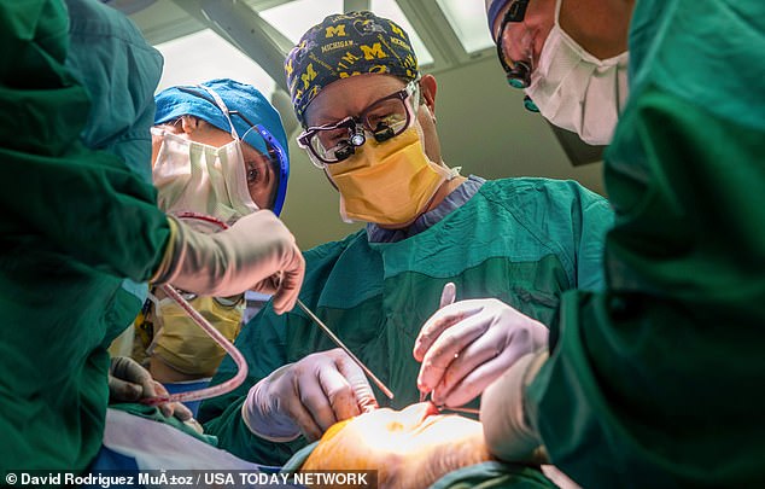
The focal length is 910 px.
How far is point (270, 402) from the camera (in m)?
1.084
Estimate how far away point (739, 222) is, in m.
0.609
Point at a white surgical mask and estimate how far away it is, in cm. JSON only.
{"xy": [203, 175], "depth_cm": 119.2}
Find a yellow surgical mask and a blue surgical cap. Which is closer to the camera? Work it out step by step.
Yellow surgical mask: pixel (387, 180), depth ≈ 123.9 cm
Blue surgical cap: pixel (234, 104), depth ≈ 138.3 cm
Comparison: 123.9 < 138.3
Answer: yellow surgical mask
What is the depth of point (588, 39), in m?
1.019
